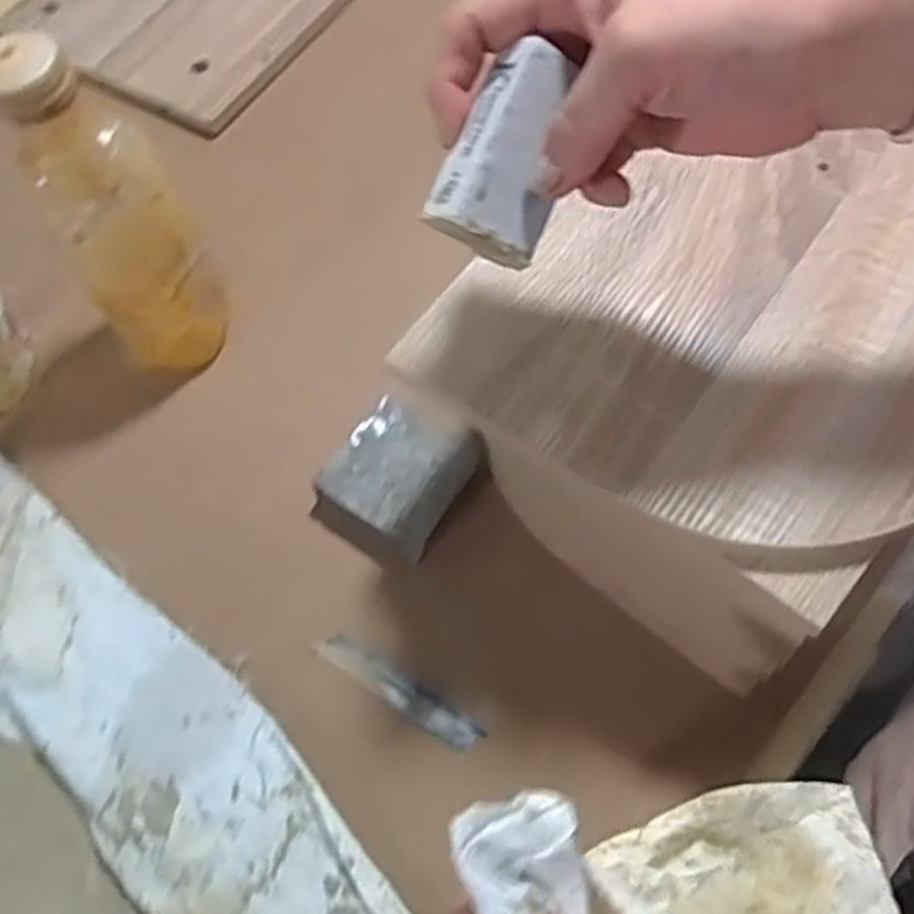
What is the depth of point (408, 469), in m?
0.497
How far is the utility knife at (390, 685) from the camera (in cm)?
46.6
